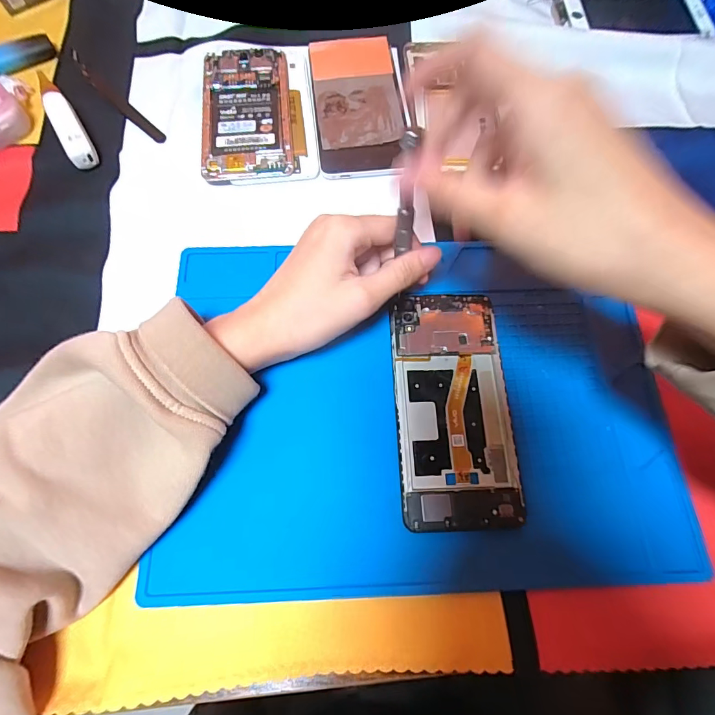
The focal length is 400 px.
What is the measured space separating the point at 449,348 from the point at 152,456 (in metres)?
0.185

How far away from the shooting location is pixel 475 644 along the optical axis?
0.705 ft

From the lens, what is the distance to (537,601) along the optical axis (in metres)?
0.222

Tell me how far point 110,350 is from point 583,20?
0.498 metres

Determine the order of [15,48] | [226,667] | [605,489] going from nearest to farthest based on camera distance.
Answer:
[226,667], [605,489], [15,48]

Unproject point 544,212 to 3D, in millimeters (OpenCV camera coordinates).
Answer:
(72, -56, 154)

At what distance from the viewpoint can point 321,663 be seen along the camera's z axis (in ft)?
0.687

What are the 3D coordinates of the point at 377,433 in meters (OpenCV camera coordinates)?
(0.013, 0.048, 0.252)

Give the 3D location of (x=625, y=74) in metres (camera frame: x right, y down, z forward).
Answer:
(0.246, -0.261, 0.369)

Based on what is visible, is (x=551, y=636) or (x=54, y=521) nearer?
(x=54, y=521)

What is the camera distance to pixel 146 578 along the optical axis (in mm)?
223

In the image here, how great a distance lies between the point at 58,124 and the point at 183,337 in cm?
24.4

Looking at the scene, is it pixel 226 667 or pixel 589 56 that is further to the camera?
pixel 589 56

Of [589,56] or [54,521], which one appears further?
[589,56]

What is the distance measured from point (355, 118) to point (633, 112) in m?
0.258

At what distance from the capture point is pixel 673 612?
0.733ft

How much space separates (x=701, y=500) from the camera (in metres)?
0.242

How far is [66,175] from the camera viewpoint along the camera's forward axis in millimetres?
317

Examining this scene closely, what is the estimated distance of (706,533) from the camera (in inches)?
9.22

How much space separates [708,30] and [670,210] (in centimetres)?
41.0

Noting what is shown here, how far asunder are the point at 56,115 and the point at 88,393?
0.839ft

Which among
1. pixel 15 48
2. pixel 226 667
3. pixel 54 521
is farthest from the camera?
pixel 15 48

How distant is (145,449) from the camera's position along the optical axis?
20.7 cm
